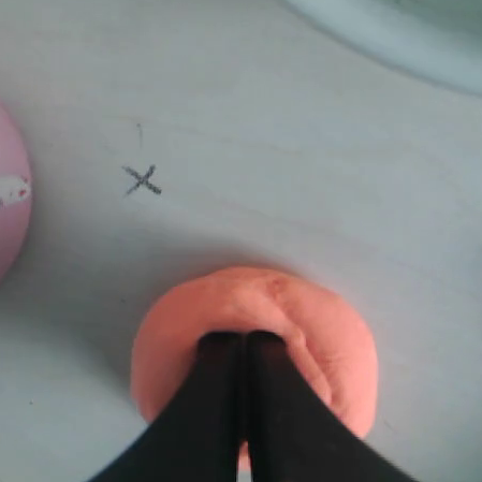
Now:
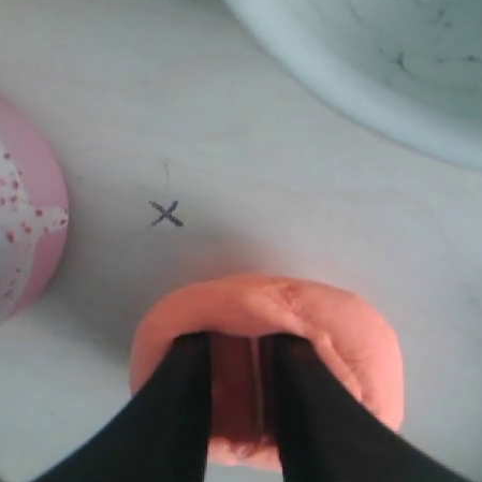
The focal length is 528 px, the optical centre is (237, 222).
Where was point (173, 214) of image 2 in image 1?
[150, 180]
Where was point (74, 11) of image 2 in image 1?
out of view
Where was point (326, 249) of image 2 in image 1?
[324, 214]
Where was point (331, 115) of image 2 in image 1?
[325, 58]
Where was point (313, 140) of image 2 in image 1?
[306, 88]
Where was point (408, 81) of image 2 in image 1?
[414, 7]
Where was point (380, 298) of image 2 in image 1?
[386, 268]
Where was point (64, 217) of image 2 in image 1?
[24, 187]
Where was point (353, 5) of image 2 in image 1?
out of view
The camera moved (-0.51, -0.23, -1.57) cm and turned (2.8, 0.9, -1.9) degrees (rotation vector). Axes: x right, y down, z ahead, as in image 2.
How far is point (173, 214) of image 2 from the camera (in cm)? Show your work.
Same point in image 1: (150, 180)
Lens distortion: small
Corrected for the turn = (150, 180) rotated by (-2.8, -0.9, 1.9) degrees = (143, 203)
Parallax in x = 143 - 173 = -30 px
Pixels from centre = 143 - 237 = -94 px
Depth = (focal length · move right - pixels from centre · move ahead) / parallax = (528 · (-0.51) - (-94) · (-1.57)) / (-30) = (-269.28 - 147.58) / (-30) = -416.86 / (-30) = 13.9 cm
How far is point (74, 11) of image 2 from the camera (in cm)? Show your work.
Same point in image 1: out of view, so can't triangulate
Estimated depth ≈ 13.1 cm
